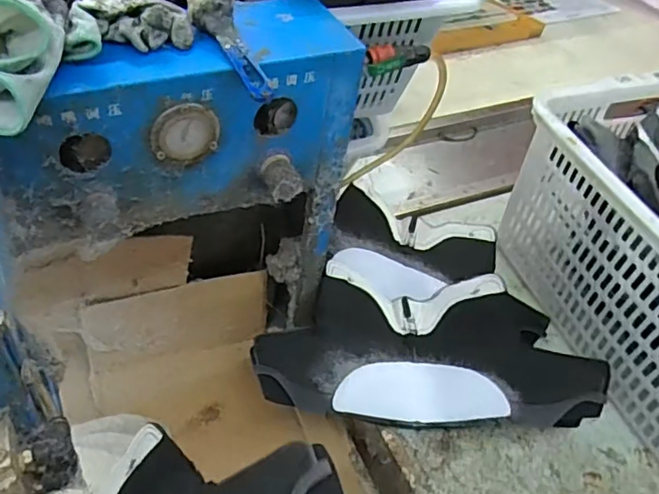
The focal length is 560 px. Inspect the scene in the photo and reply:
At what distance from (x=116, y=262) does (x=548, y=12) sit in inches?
50.57

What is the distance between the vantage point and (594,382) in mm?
634

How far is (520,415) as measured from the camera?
24.71 inches

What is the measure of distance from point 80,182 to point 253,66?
16.8 cm

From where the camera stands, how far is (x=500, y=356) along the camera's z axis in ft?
2.227

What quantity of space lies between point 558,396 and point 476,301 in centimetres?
14.7

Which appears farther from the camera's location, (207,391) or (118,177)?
(207,391)

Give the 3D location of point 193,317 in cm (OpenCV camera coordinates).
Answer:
(-18.0, 9.4, 73.0)

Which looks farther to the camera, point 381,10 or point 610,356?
point 610,356

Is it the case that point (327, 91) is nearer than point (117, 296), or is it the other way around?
point (327, 91)

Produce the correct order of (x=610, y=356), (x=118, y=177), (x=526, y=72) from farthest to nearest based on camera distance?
(x=526, y=72) > (x=610, y=356) > (x=118, y=177)

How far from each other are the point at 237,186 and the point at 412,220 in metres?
0.407

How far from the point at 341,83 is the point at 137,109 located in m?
0.180

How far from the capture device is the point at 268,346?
0.632 metres

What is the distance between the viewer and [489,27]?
1.302m

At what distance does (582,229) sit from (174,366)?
0.534 metres

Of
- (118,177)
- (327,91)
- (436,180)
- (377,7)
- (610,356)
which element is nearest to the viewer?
(118,177)

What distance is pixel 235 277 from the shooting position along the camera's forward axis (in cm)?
72.1

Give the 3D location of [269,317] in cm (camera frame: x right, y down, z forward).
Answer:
(-8.6, 10.0, 79.2)

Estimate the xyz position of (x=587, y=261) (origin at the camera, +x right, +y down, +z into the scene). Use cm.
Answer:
(29.7, 1.6, 69.7)

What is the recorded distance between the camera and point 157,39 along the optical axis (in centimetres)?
42.8

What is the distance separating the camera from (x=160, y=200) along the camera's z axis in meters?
0.492

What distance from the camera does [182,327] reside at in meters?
0.731
